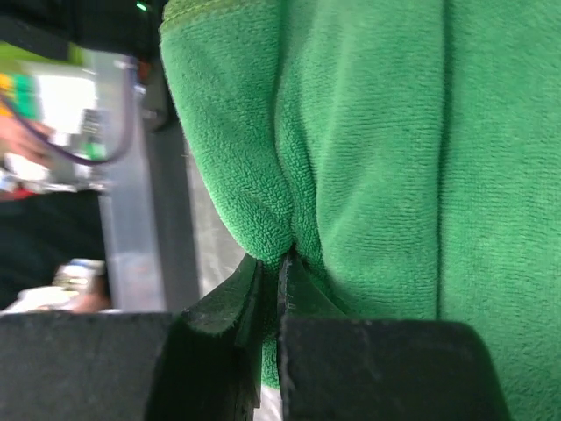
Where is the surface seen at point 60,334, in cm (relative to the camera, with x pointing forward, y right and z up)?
(3.3, -2.2, -1.2)

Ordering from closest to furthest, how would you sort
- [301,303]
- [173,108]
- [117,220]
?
[301,303] → [173,108] → [117,220]

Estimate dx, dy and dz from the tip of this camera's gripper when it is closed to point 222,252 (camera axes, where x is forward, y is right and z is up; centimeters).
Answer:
(10.4, -4.3, -1.3)

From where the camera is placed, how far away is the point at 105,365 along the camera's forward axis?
31 mm

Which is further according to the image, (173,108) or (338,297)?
(173,108)

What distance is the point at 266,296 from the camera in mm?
108

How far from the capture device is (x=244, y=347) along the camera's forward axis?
63 mm

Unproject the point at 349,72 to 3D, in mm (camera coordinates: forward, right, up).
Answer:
(101, 18, 40)

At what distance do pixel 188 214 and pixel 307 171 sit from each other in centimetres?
20.6

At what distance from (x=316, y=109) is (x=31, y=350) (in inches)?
3.93

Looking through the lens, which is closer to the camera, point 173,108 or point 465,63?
point 465,63

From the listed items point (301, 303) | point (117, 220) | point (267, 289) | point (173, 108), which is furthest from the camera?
point (117, 220)

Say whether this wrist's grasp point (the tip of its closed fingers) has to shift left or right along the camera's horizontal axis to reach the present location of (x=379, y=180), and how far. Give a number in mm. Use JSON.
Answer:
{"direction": "right", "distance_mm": 32}

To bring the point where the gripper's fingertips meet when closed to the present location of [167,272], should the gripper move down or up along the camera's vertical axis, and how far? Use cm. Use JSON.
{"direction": "down", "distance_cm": 5.0}

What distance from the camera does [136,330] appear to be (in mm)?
33

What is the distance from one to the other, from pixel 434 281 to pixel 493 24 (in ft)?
0.234

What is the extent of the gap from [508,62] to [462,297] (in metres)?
0.064

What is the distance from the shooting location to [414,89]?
0.095 m

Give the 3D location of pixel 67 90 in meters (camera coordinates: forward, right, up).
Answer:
(0.982, -0.635, 0.339)

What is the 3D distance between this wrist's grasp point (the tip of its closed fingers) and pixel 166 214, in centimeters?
23.6

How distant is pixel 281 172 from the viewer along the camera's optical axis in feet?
0.405

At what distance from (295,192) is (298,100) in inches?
1.25

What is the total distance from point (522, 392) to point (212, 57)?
13.5 centimetres

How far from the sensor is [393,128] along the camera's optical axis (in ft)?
0.323

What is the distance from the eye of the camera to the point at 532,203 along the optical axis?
3.26 inches

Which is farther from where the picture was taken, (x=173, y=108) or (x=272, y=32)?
(x=173, y=108)

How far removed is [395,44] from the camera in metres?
0.094
